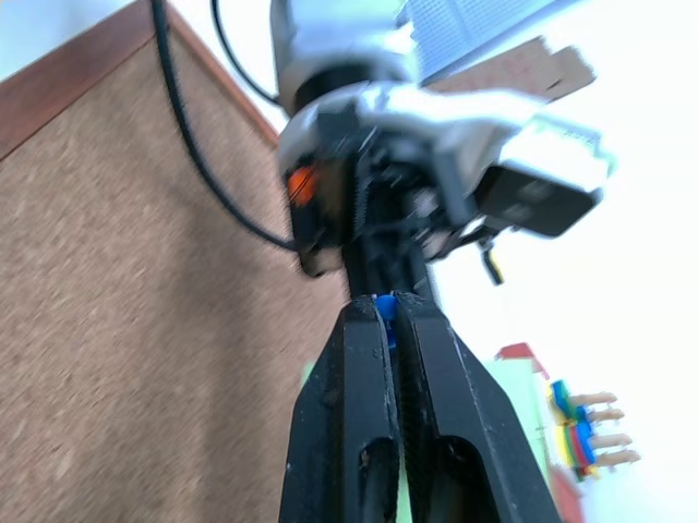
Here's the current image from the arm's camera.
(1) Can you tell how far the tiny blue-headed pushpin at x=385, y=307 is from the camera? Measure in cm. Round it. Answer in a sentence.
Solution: Seen from the camera, the tiny blue-headed pushpin at x=385, y=307 lies at a depth of 9 centimeters.
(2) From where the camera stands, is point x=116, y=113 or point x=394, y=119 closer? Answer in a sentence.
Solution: Of point x=116, y=113 and point x=394, y=119, nearest the camera position is point x=394, y=119.
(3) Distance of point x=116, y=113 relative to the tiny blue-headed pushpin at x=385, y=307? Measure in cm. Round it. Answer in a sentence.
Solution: distance from the tiny blue-headed pushpin at x=385, y=307 to point x=116, y=113 is roughly 16 centimeters
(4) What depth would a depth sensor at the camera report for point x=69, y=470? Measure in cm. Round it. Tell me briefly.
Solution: Point x=69, y=470 lies at roughly 13 centimeters from the camera.
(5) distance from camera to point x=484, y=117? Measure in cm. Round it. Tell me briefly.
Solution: The depth of point x=484, y=117 is 14 centimeters.
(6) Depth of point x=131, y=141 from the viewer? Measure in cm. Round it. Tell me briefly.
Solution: Looking through the camera, point x=131, y=141 is about 19 centimeters away.
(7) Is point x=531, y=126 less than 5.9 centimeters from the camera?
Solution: no
